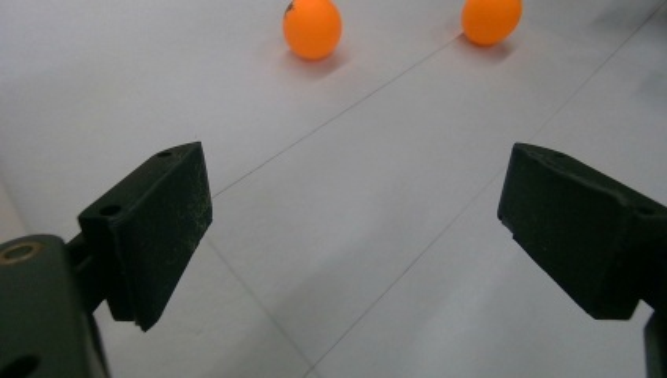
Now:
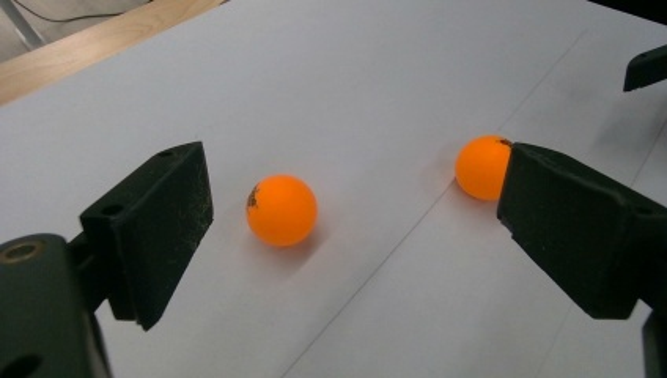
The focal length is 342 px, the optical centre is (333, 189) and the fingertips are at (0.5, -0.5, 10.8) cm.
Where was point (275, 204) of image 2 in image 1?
[309, 10]
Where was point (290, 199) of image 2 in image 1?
[320, 7]
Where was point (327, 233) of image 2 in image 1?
[348, 58]
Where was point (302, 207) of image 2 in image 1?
[330, 19]
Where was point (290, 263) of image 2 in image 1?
[314, 77]
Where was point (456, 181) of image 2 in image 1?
[464, 35]
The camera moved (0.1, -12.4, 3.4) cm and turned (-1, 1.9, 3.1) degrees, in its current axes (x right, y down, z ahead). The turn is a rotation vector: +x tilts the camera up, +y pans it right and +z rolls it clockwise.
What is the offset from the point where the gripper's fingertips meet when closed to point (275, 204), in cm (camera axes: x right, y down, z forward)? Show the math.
In image 1: (309, 10)
Lens distortion: small
Without the rotation = (309, 10) rotated by (1, -1.9, -3.1) degrees = (287, 4)
Shift in y = 4 - 204 = -200 px
Pixels from centre = 4 - 189 = -185 px
Depth = (focal length * move down - pixels from centre * move ahead) / shift = (342 * (-12.4) - (-185) * 3.4) / (-200) = (-4240.8 - (-629)) / (-200) = -3611.8 / (-200) = 18.1 cm
Right of the camera = (x - centre x) * depth / focal length = (275 - 333) * 18.1 / 342 = -3.1 cm
Down from the camera = (y - centre y) * depth / focal length = (204 - 189) * 18.1 / 342 = 0.8 cm
Offset = (right, down, depth) - fingertips = (-3.1, 0.8, 18.1) - (0.5, -0.5, 10.8) = (-3.6, 1.3, 7.3) cm
If I closed now, would that point be between the fingertips? no
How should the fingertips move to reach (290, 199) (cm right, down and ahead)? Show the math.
In image 1: (320, 7)
Lens distortion: small
Without the rotation = (320, 7) rotated by (1, -1.9, -3.1) degrees = (298, 0)
Shift in y = 0 - 199 = -199 px
Pixels from centre = 0 - 189 = -189 px
Depth = (focal length * move down - pixels from centre * move ahead) / shift = (342 * (-12.4) - (-189) * 3.4) / (-199) = (-4240.8 - (-642.6)) / (-199) = -3598.2 / (-199) = 18.1 cm
Right of the camera = (x - centre x) * depth / focal length = (290 - 333) * 18.1 / 342 = -2.3 cm
Down from the camera = (y - centre y) * depth / focal length = (199 - 189) * 18.1 / 342 = 0.5 cm
Offset = (right, down, depth) - fingertips = (-2.3, 0.5, 18.1) - (0.5, -0.5, 10.8) = (-2.8, 1.0, 7.3) cm
If I closed now, would that point be between the fingertips? no
